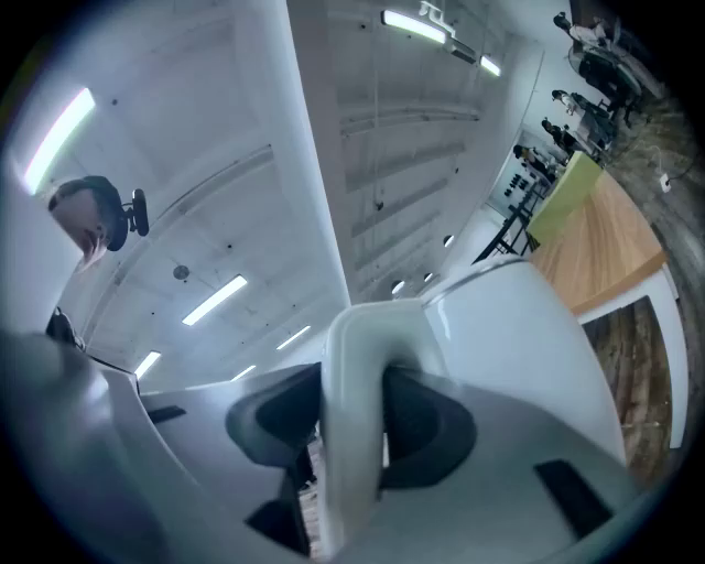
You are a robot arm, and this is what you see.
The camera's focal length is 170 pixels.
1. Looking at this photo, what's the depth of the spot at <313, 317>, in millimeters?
6315 millimeters
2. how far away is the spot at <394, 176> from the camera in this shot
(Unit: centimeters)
390.5 centimeters
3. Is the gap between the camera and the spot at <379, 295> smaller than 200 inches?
nope
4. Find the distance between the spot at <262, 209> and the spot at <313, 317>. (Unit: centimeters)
462.5 centimeters
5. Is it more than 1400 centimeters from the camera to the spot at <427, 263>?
nope
